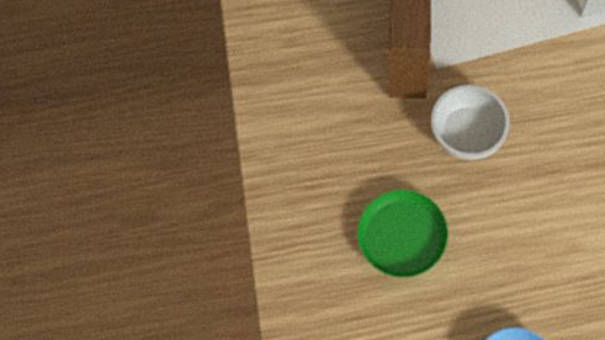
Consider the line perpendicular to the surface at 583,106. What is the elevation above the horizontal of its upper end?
About 90°

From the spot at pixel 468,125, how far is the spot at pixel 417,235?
About 136 millimetres

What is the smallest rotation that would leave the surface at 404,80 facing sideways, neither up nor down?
About 0°

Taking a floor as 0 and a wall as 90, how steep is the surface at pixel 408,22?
About 0°

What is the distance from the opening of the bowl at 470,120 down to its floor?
About 26 millimetres

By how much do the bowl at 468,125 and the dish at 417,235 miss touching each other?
About 51 millimetres

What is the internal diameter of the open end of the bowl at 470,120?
About 75 millimetres

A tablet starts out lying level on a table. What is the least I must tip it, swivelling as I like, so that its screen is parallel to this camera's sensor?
About 21°

